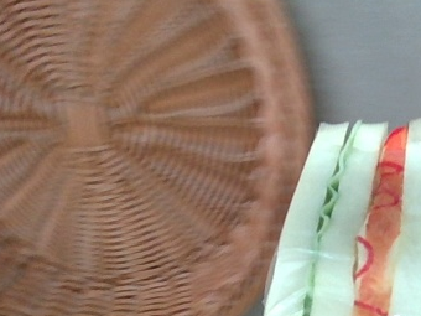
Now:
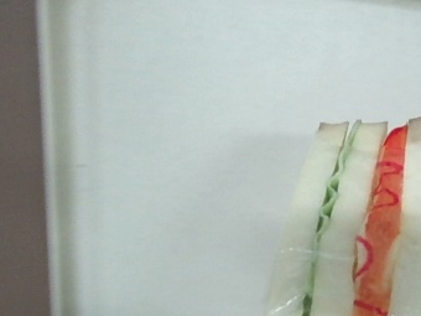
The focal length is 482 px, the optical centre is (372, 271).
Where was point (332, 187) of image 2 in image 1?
moved
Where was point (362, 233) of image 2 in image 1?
moved
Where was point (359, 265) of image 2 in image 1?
moved
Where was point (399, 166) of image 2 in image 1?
moved
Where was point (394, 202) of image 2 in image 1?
moved
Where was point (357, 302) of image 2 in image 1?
moved
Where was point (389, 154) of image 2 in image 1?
moved
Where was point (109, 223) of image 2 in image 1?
out of view
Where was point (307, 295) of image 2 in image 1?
moved
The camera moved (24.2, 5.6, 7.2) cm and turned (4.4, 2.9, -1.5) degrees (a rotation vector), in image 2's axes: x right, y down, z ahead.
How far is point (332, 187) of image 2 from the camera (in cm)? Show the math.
Same point in image 1: it moved, so can't triangulate
Depth ≈ 15.9 cm
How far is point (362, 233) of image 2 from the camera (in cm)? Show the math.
Same point in image 1: it moved, so can't triangulate
Depth ≈ 14.9 cm
